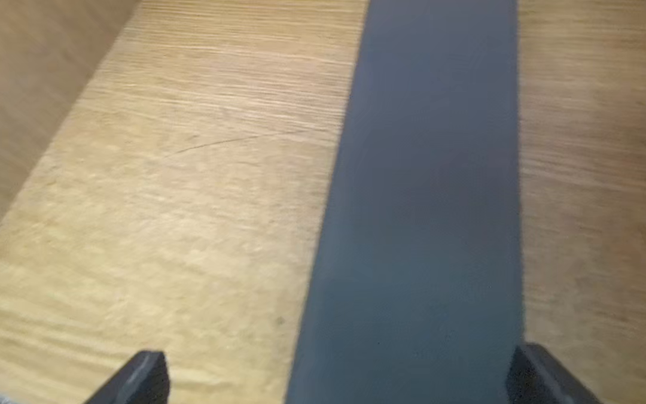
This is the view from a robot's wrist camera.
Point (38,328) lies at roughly 8 inches from the camera.
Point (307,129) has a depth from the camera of 8 inches.
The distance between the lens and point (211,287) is 7 inches.
